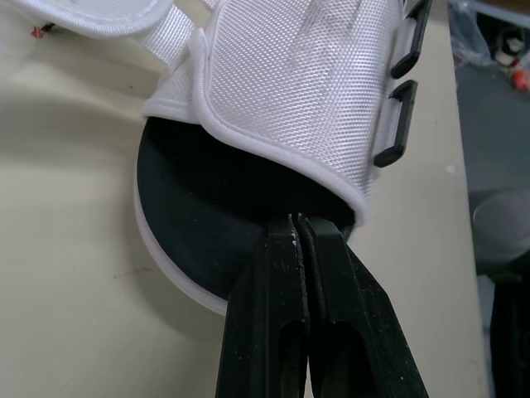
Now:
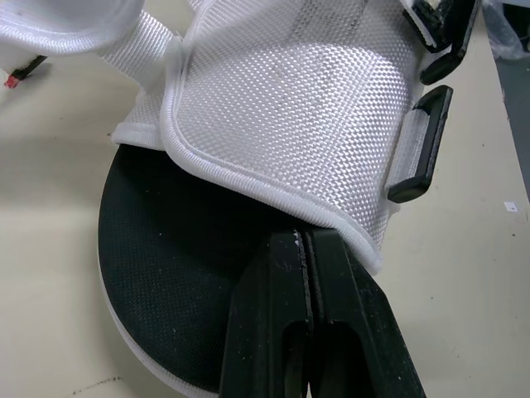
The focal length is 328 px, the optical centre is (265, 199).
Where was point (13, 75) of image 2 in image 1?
[42, 28]
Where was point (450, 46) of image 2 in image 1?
moved
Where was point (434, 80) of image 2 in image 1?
moved
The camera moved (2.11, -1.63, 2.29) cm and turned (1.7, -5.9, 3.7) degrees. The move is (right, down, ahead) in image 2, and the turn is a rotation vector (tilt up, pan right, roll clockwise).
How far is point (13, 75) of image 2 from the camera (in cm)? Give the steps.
In image 1: (42, 28)
Lens distortion: small
Without the rotation = (42, 28) rotated by (-1.7, 5.9, -3.7) degrees = (82, 63)
Shift in x = 82 - 13 = 69 px
Pixels from centre = 82 - 265 = -183 px
Depth = (focal length * move right - pixels from centre * move ahead) / shift = (328 * 2.11 - (-183) * 2.29) / 69 = (692.08 - (-419.07)) / 69 = 1111.15 / 69 = 16.1 cm
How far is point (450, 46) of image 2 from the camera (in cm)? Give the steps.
In image 1: it moved, so can't triangulate
Estimated depth ~ 10.0 cm
